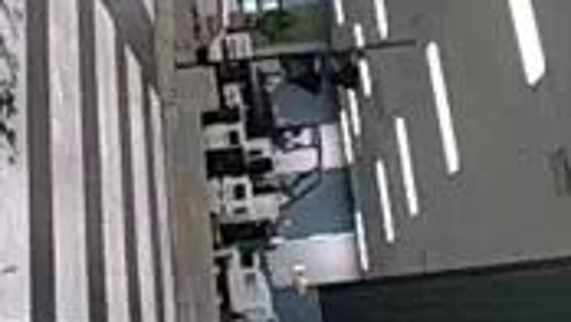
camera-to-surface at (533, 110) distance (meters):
4.42
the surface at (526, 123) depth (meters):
4.53
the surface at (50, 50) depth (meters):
3.53
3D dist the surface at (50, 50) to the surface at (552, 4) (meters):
2.68
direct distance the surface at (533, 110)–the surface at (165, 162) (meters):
3.52
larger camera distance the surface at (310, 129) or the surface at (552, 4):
surface at (310, 129)
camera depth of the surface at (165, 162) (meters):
6.82
